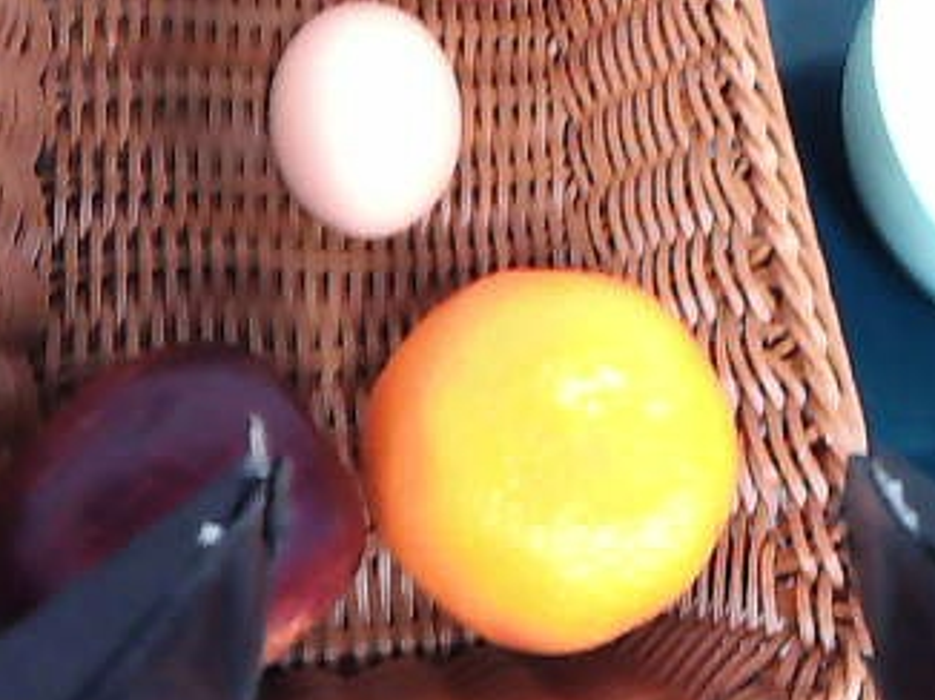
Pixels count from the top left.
In a copy of this image mirrored top-to-bottom, is the orange at x=552, y=451 to the left or right of the egg at x=365, y=93?
right
Turn the image upside down: which of the egg at x=365, y=93 or the orange at x=552, y=451 would now appear higher?
the orange
Listing them left to right as the camera sees them, which should I name first, the orange at x=552, y=451 or the egg at x=365, y=93?
the egg
